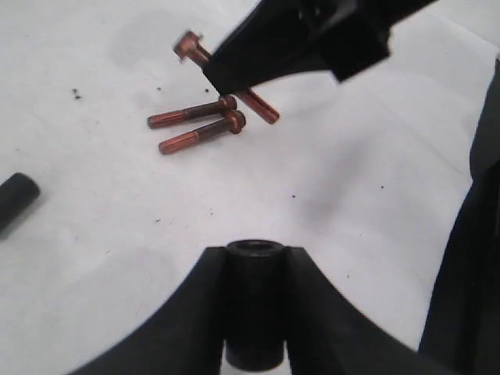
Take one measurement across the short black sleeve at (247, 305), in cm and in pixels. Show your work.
True span ≈ 1.5 cm
Edge pixels: (228, 305), (282, 305)
Span in pixels = 282 - 228 = 54 px
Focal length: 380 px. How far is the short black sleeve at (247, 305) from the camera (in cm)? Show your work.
Distance = focal length × true span / span in pixels = 380 × 1.5 / 54 = 10.6 cm
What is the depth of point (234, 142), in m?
0.290
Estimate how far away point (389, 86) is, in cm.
41.2
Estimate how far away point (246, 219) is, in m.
0.254
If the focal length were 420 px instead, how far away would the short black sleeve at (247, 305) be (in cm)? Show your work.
Distance = focal length × true span / span in pixels = 420 × 1.5 / 54 = 11.7 cm
